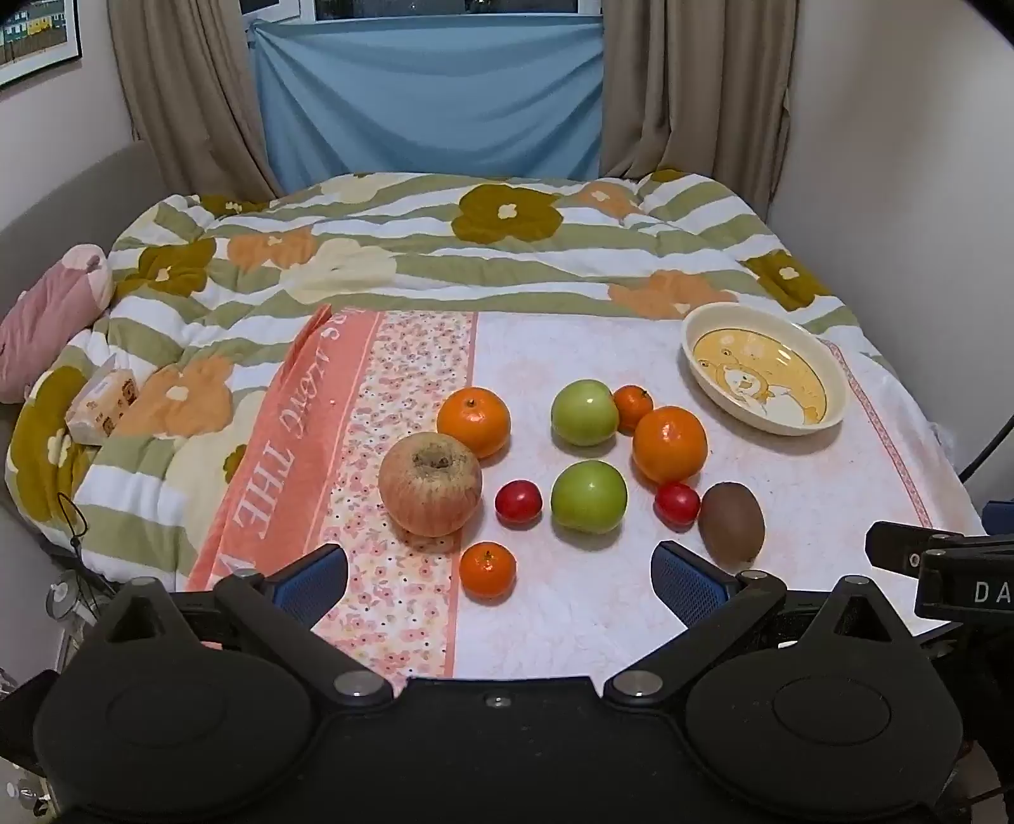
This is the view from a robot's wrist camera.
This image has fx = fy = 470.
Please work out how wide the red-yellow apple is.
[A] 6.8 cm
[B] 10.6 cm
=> A
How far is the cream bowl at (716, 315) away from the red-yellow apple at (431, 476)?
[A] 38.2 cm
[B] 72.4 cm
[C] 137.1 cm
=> A
